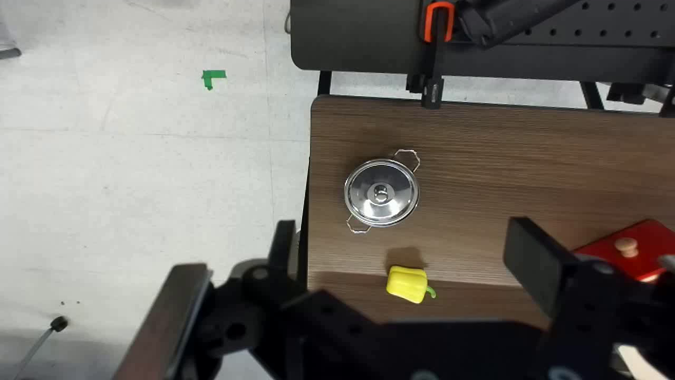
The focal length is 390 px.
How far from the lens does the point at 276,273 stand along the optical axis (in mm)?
115

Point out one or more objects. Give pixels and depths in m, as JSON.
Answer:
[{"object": "black clamp", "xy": [432, 92], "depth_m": 0.438}, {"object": "pepper", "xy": [407, 283], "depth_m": 0.597}, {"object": "silver lidded pot", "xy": [381, 192], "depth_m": 0.522}]

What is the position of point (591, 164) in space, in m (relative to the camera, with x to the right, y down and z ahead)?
(0.330, -0.035, 0.507)

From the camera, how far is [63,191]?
1454mm

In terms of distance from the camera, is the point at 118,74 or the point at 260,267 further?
the point at 118,74

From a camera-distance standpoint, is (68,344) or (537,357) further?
(68,344)

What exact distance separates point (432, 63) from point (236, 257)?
4.225 ft

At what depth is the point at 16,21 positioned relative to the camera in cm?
118.7

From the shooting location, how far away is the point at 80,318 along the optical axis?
1765 mm

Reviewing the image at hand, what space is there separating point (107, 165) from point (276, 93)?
689 millimetres

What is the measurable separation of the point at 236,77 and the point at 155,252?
0.811 meters

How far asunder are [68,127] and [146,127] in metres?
0.278

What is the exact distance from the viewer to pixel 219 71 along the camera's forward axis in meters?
1.210

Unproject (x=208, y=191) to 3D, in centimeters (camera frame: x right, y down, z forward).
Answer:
(-47.9, 0.0, 141.3)

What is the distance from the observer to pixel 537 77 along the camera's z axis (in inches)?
18.15

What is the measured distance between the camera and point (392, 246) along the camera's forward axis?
1.924ft

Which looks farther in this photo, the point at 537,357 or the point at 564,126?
the point at 564,126

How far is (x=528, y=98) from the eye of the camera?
43.44 inches
